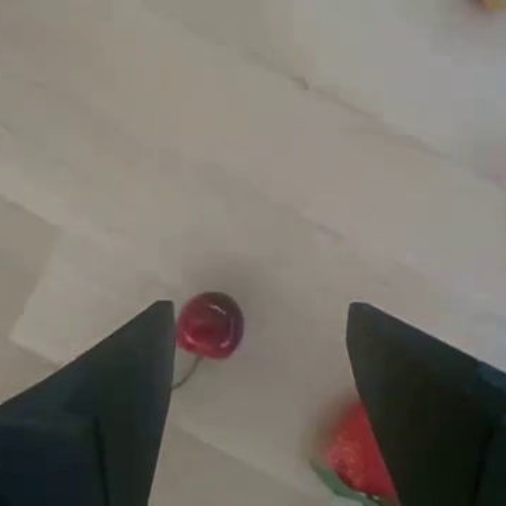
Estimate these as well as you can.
(1) I need the approach-axis distance from the fingertips to the red cherry located at (211, 325).
Solution: approximately 4.1 centimetres
(2) The red cherry located at (211, 325) is to the right of the end effector, true? Yes or no?
Solution: no
